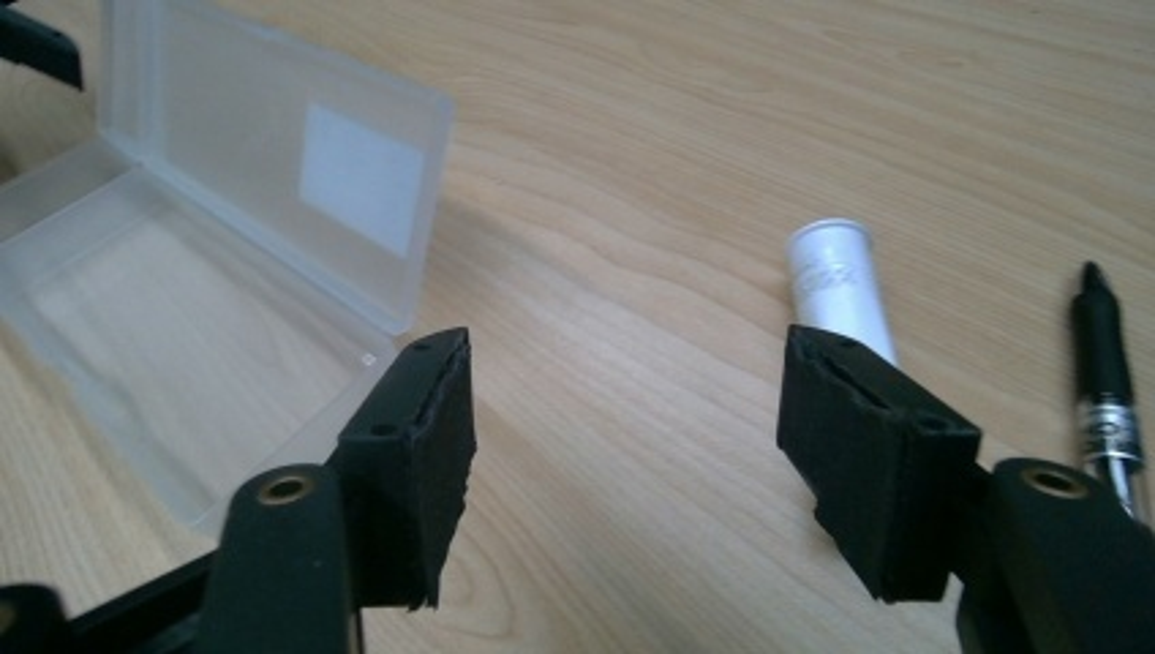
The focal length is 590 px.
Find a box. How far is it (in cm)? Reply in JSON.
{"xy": [213, 243], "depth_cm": 24.4}
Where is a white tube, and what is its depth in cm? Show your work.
Pixel: (832, 268)
Edges: (798, 304), (875, 288)
Apparent size = sqrt((875 - 798)**2 + (304 - 288)**2) = 79 px
Real size ~ 2.2 cm
Distance from the camera = focal length * real size / apparent size = 590 * 2.2 / 79 = 16.4 cm
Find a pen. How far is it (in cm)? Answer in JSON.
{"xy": [1110, 423], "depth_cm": 15.1}
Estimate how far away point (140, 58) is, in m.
0.239
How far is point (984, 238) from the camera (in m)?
0.205
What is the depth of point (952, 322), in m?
0.186
